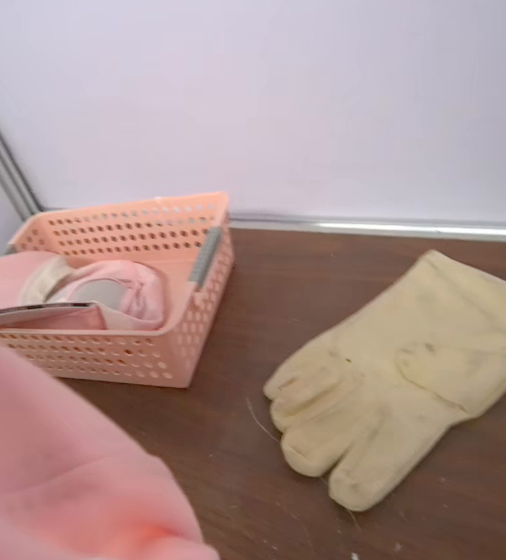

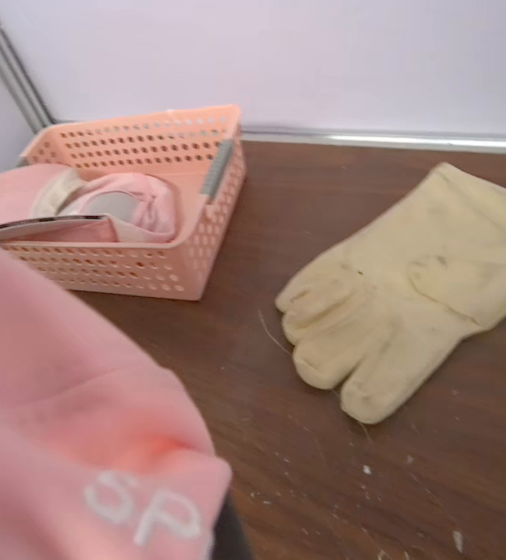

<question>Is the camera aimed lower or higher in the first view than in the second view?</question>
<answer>higher</answer>
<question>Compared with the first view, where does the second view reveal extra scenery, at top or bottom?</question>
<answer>bottom</answer>
